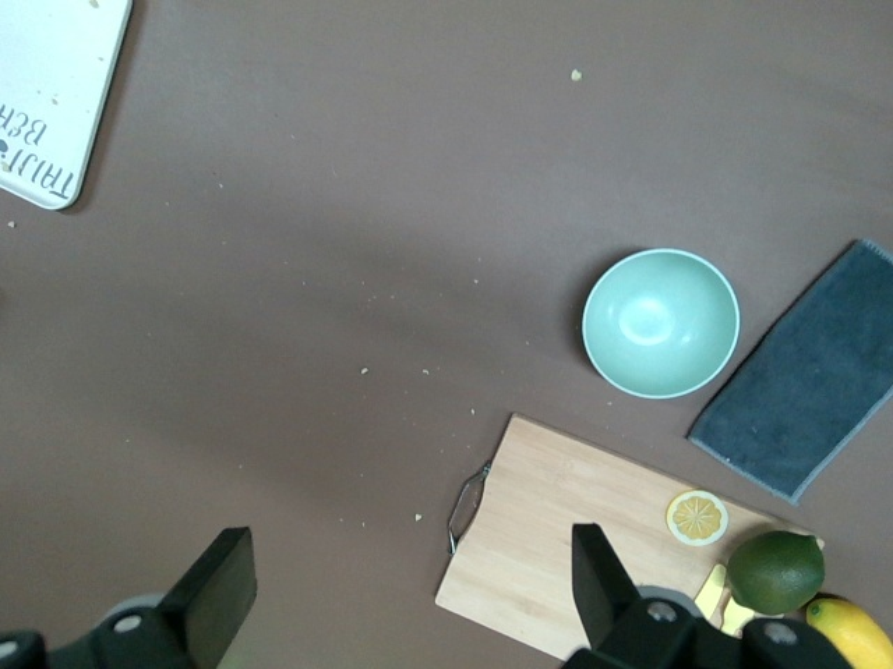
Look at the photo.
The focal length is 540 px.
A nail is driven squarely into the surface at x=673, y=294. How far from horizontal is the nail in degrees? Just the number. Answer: 67
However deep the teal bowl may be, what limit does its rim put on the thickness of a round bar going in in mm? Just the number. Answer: 125
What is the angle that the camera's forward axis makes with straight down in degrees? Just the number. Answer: 12
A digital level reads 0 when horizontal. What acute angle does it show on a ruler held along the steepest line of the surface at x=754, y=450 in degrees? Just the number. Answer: 1
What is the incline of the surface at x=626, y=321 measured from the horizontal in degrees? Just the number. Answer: 7
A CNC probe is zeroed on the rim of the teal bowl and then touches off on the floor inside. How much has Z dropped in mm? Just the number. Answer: 38
